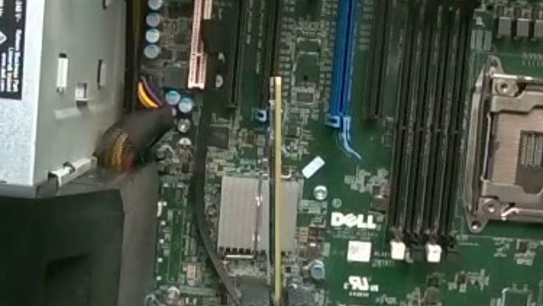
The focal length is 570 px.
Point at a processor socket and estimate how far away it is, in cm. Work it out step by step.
Position in the image: (533, 135)
Edges: (527, 222), (537, 80)
Apparent span = sqrt((537 - 527)**2 + (222 - 80)**2) = 142 px
Physical span ~ 8.3 cm
Distance from the camera = focal length * physical span / apparent span = 570 * 8.3 / 142 = 33.3 cm
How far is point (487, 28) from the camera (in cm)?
33.1
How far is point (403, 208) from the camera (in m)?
0.334
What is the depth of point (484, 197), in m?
0.331
